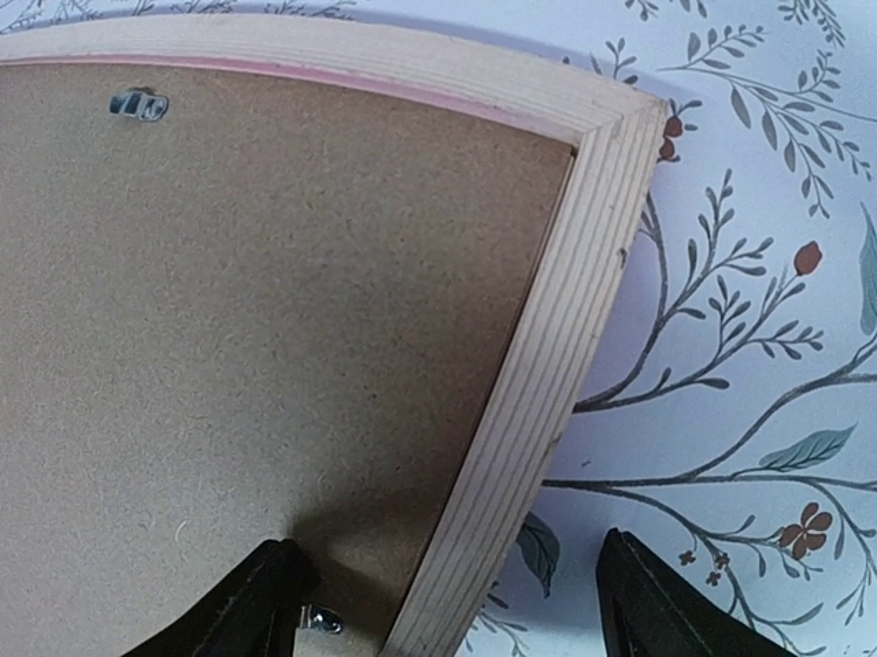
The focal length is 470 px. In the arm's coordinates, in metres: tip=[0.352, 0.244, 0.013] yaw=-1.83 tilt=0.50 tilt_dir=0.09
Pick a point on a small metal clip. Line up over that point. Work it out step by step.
Small metal clip: pixel (139, 103)
Where the gripper would land: (447, 564)
Gap right in the picture: about -0.091 m
Gap up in the picture: about 0.124 m
Picture right, in the arm's axes = (cos(yaw), sin(yaw)) = (cos(-1.83), sin(-1.83)) = (-0.256, -0.967)
Picture up, in the arm's axes = (-sin(yaw), cos(yaw)) = (0.967, -0.256)
Move = gap right * picture right + gap up * picture up = -0.091 * (-0.256, -0.967) + 0.124 * (0.967, -0.256) = (0.143, 0.056) m
Target = tip + move = (0.352, 0.244) + (0.143, 0.056) = (0.495, 0.300) m
Distance to move = sqrt(0.143^2 + 0.056^2) = 0.154 m
Already lined up (within 0.02 m)? 0.154 >= 0.02, so no
